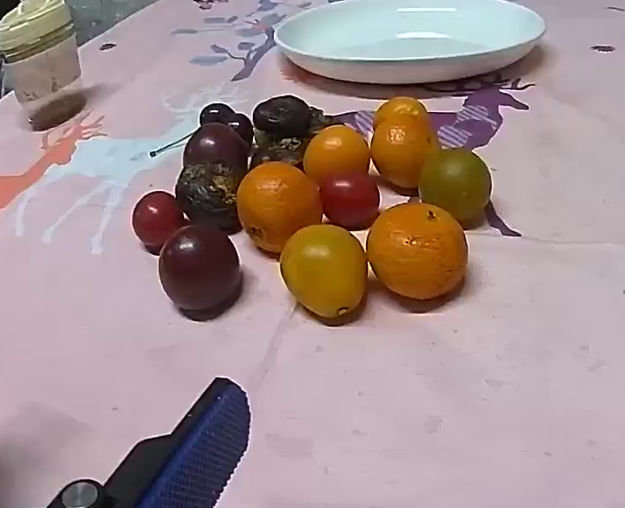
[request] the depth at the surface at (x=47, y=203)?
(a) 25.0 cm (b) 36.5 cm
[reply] b
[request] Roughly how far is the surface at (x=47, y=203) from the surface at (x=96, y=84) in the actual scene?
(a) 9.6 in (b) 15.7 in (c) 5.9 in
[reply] a
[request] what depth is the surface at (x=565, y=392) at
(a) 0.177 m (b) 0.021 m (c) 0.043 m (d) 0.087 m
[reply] a
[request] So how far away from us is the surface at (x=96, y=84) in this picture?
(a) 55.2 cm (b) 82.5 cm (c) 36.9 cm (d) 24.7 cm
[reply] a
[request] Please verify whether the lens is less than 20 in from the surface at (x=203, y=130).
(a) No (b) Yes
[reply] b
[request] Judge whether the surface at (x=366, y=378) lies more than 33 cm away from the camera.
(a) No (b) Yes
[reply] a
